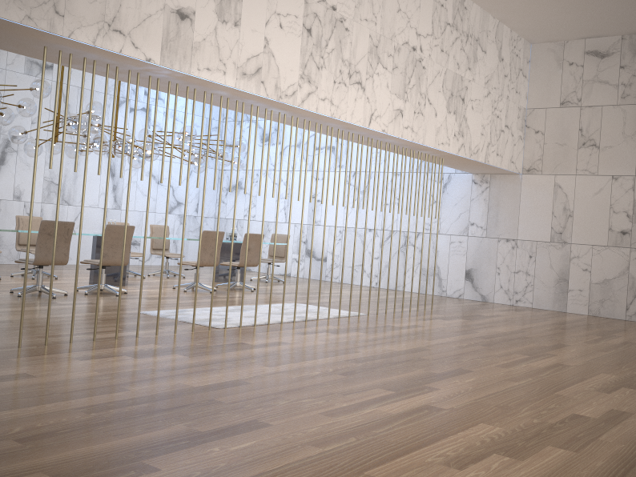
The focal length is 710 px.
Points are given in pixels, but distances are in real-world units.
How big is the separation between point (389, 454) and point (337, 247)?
1230 cm

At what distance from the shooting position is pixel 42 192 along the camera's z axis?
1425 centimetres

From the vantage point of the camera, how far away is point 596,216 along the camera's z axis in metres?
12.7

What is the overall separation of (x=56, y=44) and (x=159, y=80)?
1.09 metres

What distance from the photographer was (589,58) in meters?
12.9

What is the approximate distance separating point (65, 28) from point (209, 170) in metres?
12.5

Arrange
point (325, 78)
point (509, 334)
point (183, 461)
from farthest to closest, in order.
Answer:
point (509, 334), point (325, 78), point (183, 461)

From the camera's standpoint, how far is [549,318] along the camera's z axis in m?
11.6

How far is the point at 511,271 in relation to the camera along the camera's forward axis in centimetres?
1362

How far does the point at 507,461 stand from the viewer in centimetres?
379

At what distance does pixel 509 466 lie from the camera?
146 inches

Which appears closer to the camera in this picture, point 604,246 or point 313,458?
point 313,458

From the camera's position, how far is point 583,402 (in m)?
5.43

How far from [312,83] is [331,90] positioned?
14.6 inches

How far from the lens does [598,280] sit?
12.7 m

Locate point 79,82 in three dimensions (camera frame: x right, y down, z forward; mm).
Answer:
(-5021, -3282, 14749)

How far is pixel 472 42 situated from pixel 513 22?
1.36 meters

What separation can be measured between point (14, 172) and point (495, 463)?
12.4 metres

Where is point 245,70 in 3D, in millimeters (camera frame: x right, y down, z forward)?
(-742, -1726, 7200)

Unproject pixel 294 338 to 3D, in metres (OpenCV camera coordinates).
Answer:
(-0.25, 1.03, 7.39)

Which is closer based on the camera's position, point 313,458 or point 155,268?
point 313,458

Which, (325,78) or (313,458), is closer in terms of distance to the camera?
(313,458)

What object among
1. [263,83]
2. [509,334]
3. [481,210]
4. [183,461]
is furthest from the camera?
[481,210]
